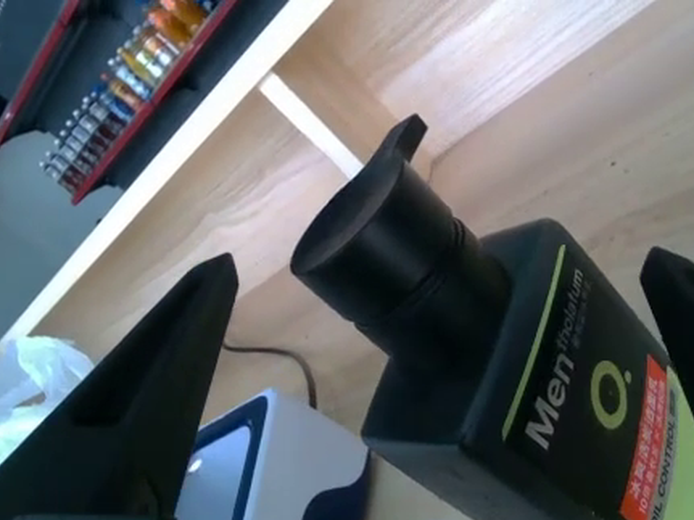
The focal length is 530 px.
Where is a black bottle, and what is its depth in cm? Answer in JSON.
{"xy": [528, 416], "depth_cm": 9.5}
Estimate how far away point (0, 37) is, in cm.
219.9
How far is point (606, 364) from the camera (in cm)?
11.3
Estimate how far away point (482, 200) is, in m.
0.376
